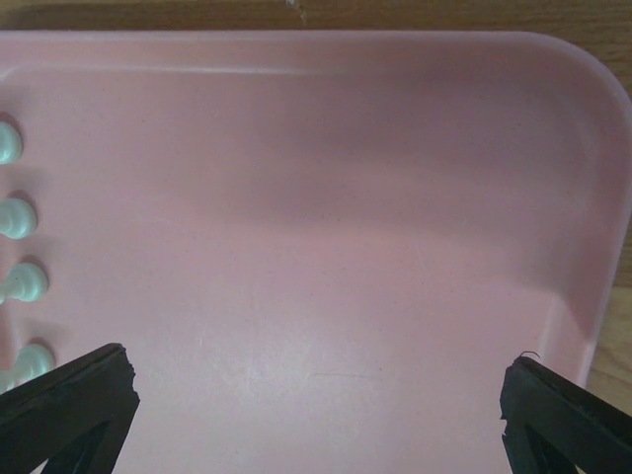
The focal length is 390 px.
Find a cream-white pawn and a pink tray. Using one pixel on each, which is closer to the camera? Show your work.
Cream-white pawn: pixel (25, 283), depth ~ 15.0 cm
Pink tray: pixel (321, 229), depth ~ 12.7 cm
Depths: 12.7 < 15.0
Closer: pink tray
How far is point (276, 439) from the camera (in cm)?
15.1
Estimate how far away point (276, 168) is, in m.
0.125
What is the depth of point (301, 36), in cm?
10.8
